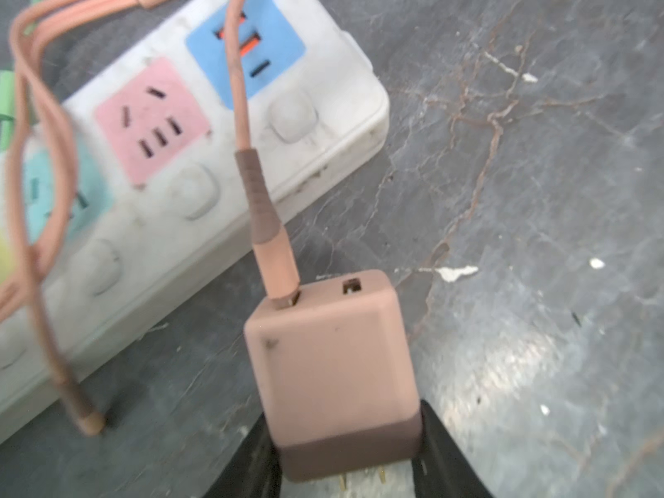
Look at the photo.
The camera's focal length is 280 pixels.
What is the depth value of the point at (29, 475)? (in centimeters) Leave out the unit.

13.1

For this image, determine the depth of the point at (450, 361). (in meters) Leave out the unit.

0.109

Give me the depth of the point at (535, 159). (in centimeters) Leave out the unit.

11.2

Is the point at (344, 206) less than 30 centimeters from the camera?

yes

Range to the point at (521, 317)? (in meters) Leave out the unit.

0.107

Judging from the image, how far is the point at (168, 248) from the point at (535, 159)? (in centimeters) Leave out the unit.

14.7

